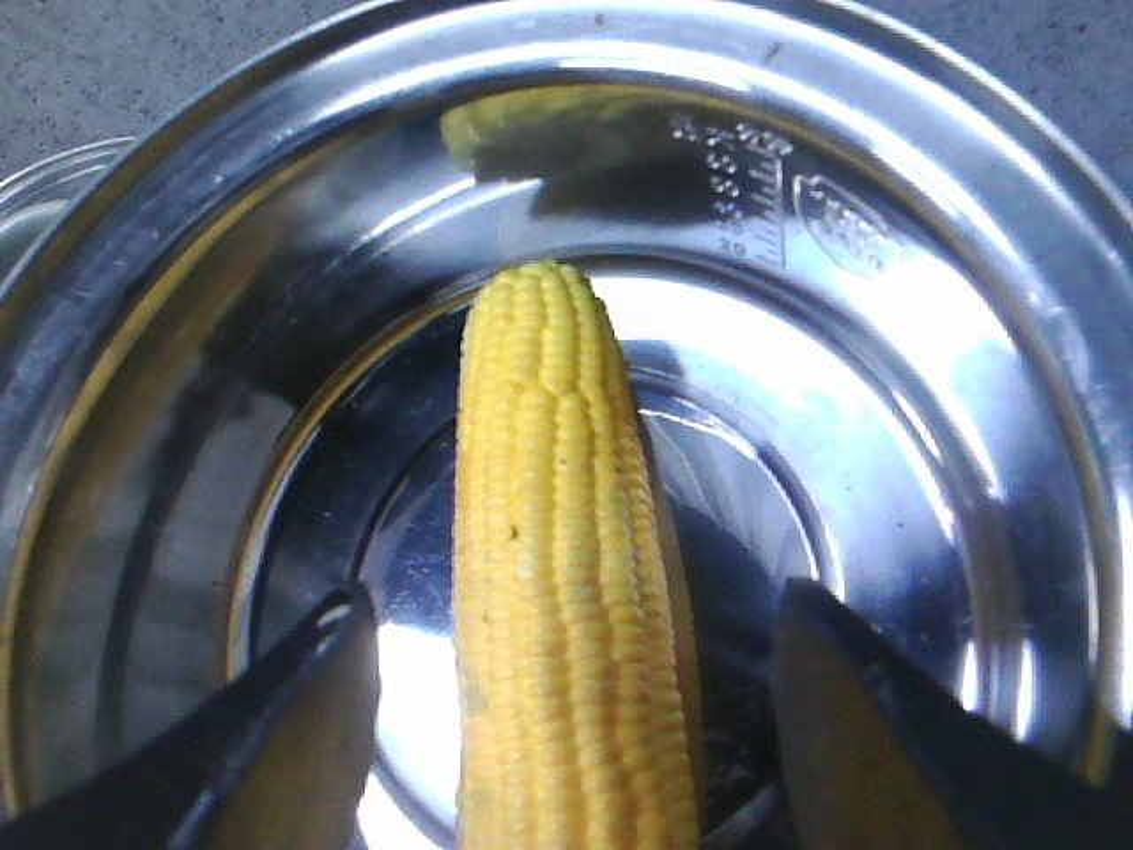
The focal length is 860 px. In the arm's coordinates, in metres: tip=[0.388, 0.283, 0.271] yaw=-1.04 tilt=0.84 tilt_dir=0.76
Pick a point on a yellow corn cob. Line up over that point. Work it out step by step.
Yellow corn cob: pixel (556, 583)
Where the gripper would land: (641, 686)
Error right in the picture ≈ -0.014 m
Error up in the picture ≈ 0.020 m
Picture right, in the arm's axes = (cos(yaw), sin(yaw)) = (cos(-1.04), sin(-1.04)) = (0.506, -0.862)
Picture up, in the arm's axes = (-sin(yaw), cos(yaw)) = (0.862, 0.506)
Move = error right × picture right + error up × picture up = -0.014 × (0.506, -0.862) + 0.020 × (0.862, 0.506) = (0.010, 0.022) m
Target = tip + move = (0.388, 0.283) + (0.010, 0.022) = (0.398, 0.305) m
Distance to move = √(0.010² + 0.022²) = 0.024 m
Lined up before the move (within 0.02 m)? 0.024 ≥ 0.02, so no
